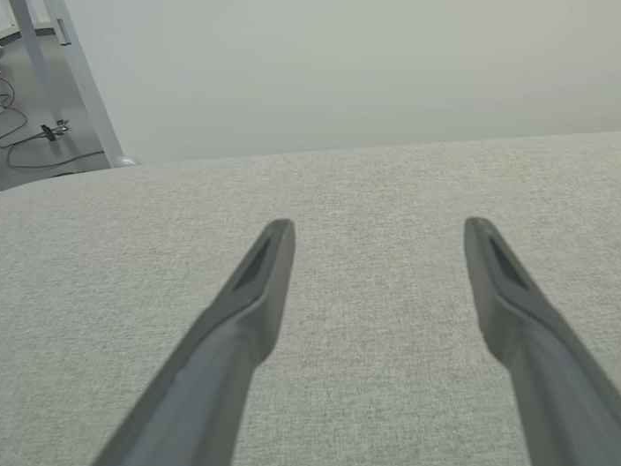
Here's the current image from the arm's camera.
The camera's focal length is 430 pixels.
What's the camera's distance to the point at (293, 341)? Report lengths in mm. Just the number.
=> 230
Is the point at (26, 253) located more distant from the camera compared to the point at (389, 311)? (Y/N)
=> Y.
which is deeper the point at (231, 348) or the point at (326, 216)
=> point at (326, 216)
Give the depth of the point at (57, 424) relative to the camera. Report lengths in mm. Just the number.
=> 216
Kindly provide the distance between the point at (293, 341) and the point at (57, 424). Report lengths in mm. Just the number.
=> 114
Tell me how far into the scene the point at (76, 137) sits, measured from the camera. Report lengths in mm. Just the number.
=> 1473
